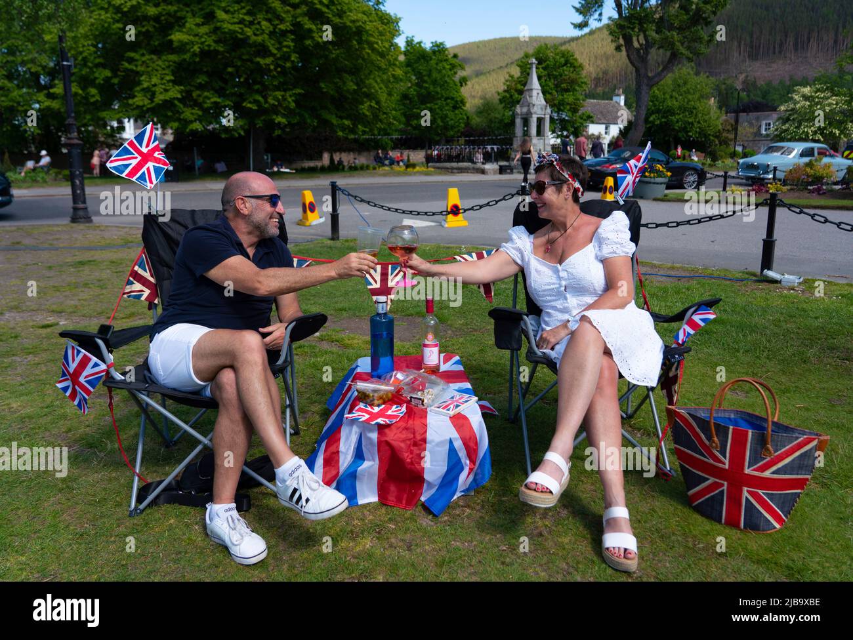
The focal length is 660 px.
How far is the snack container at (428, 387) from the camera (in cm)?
356.1
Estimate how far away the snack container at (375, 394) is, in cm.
347.3
